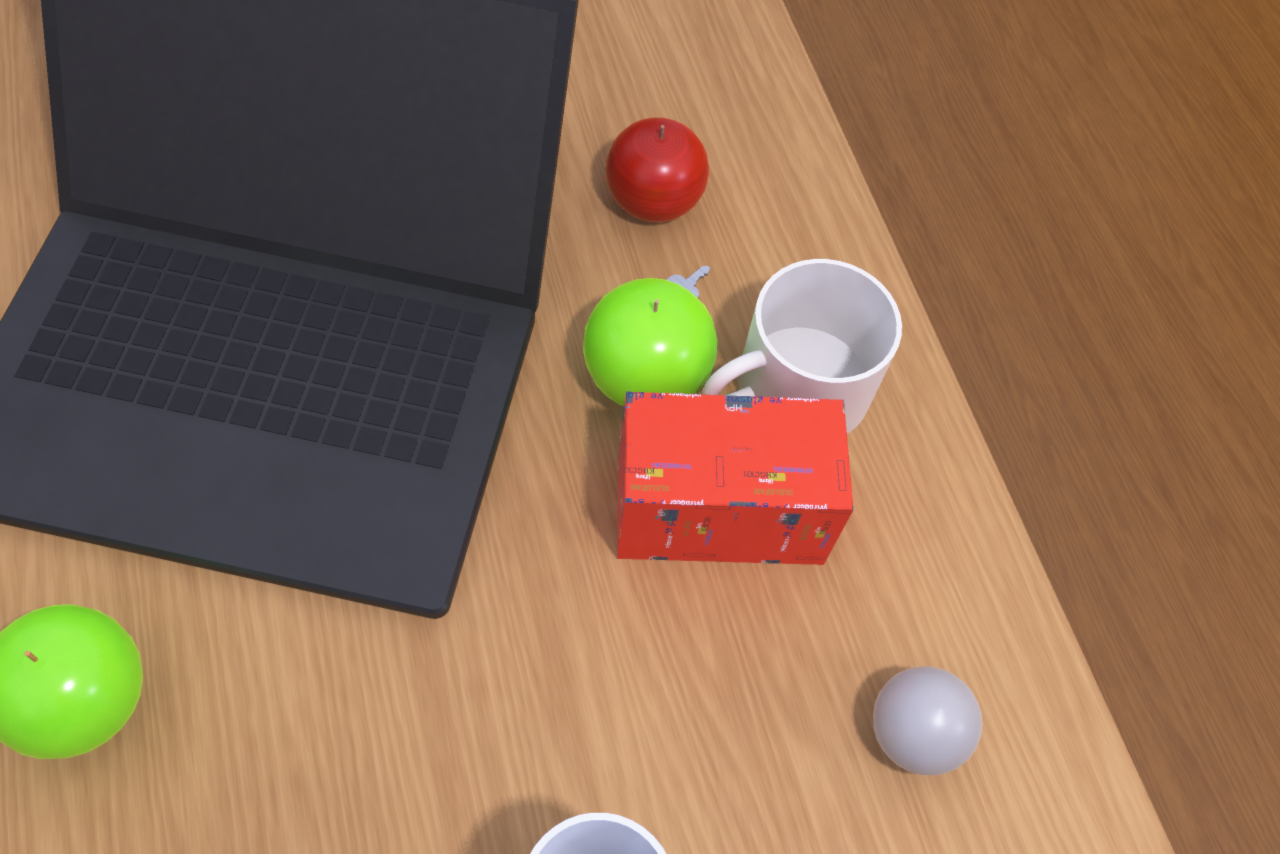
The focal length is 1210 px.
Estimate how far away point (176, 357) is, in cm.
73.9
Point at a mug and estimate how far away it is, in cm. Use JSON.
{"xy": [817, 338], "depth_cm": 78.8}
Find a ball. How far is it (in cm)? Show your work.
Position in the image: (927, 720)
Opposite edges: (888, 681), (966, 760)
Size in the image = sqrt((966 - 888)^2 + (760 - 681)^2) = 111 px
Real size ≈ 5.5 cm
Distance from the camera = focal length * real size / size in the image = 1210 * 5.5 / 111 = 60.0 cm
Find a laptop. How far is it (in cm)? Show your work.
Position in the image: (284, 283)
Opposite edges: (41, 248), (534, 313)
Size in the image = sqrt((534 - 41)^2 + (313 - 248)^2) = 497 px
Real size ≈ 31.6 cm
Distance from the camera = focal length * real size / size in the image = 1210 * 31.6 / 497 = 76.9 cm
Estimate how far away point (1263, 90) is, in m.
2.212
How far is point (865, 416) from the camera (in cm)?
76.7
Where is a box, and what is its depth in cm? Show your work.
Position in the image: (732, 478)
Opposite edges: (618, 475), (850, 482)
Size in the image = sqrt((850 - 618)^2 + (482 - 475)^2) = 232 px
Real size ≈ 12.5 cm
Distance from the camera = focal length * real size / size in the image = 1210 * 12.5 / 232 = 65.2 cm
